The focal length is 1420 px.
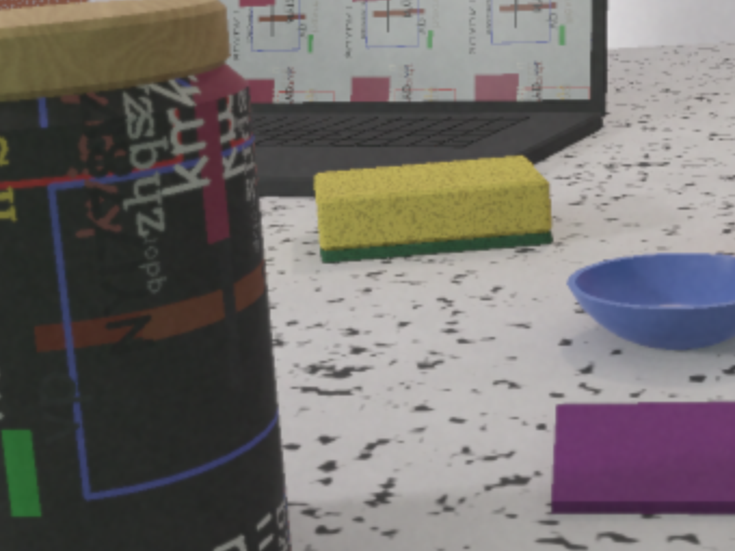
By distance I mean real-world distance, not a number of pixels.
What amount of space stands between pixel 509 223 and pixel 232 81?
1.163 ft

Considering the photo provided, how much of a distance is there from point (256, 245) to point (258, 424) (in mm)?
40

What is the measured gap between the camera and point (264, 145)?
3.041 feet

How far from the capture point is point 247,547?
322 millimetres

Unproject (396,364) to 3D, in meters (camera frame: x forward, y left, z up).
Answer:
(0.506, -0.010, -0.031)

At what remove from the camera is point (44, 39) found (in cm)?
27.7

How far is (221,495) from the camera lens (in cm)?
31.3

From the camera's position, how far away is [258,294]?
0.322 metres

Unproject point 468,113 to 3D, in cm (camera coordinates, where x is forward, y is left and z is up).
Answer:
(99.8, -7.1, 11.4)

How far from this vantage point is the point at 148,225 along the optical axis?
29.0 centimetres

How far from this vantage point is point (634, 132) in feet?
3.074

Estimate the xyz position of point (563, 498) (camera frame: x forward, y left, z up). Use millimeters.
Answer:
(378, -51, -57)

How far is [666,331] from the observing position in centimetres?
48.4

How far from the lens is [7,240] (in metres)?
0.283
